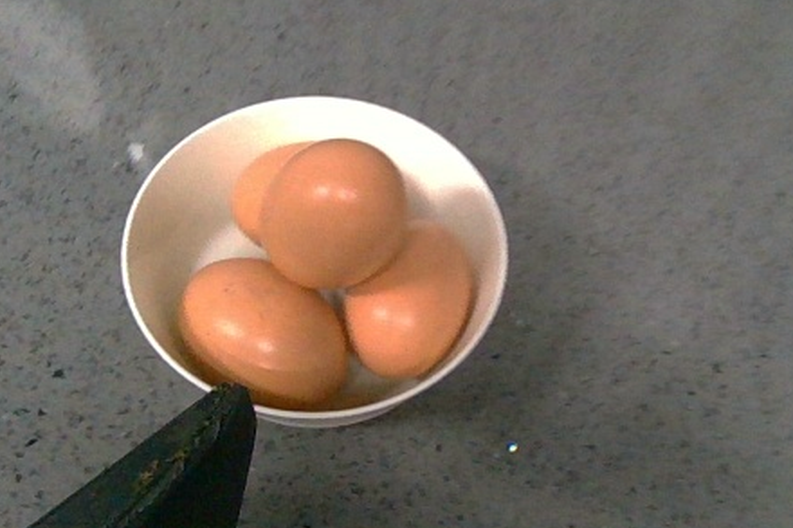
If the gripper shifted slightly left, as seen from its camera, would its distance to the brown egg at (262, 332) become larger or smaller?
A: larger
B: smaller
B
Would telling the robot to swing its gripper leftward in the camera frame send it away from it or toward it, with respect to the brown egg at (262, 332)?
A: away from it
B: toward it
B
